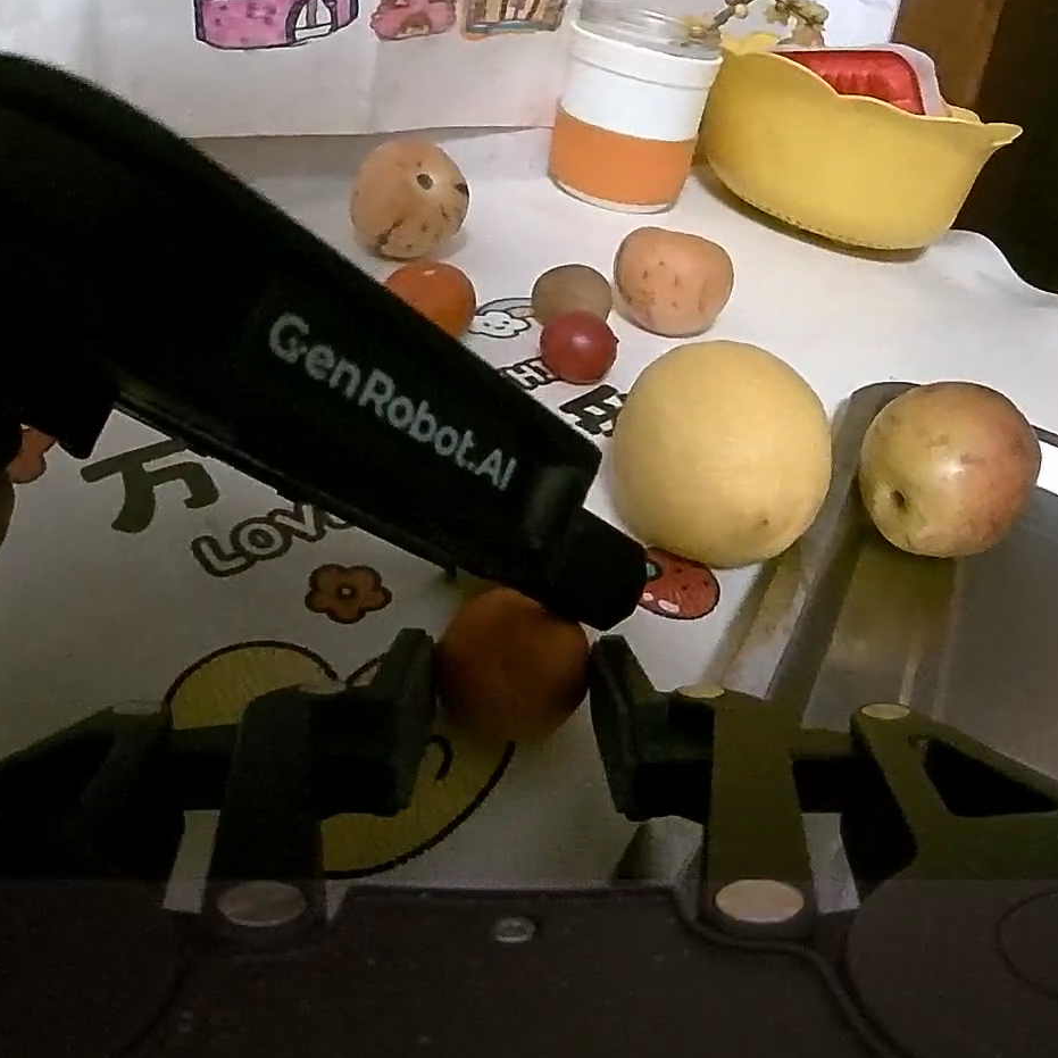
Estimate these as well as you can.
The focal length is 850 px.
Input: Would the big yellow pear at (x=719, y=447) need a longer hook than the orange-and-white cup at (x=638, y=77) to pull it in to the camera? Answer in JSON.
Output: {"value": "no"}
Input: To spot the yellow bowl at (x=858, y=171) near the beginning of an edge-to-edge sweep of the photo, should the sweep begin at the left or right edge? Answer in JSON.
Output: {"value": "right"}
